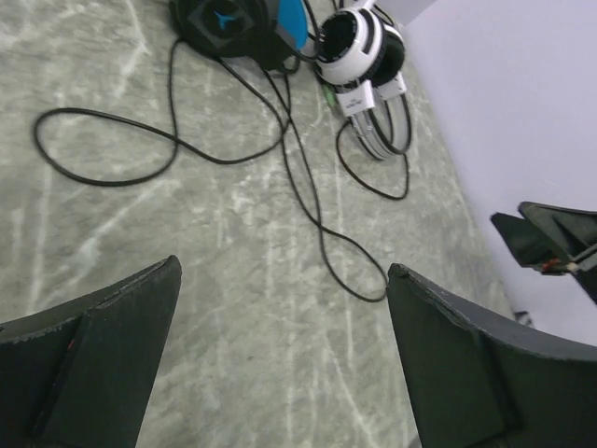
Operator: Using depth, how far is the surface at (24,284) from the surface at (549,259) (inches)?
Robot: 21.1 in.
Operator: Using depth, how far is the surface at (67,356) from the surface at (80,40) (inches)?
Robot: 11.7 in.
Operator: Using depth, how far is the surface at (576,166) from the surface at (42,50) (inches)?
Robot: 32.6 in.
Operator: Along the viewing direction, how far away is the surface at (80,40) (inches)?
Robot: 11.2 in.
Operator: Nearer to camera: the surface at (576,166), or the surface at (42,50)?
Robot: The surface at (42,50).
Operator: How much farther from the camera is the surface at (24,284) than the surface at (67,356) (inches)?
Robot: 5.3 in.
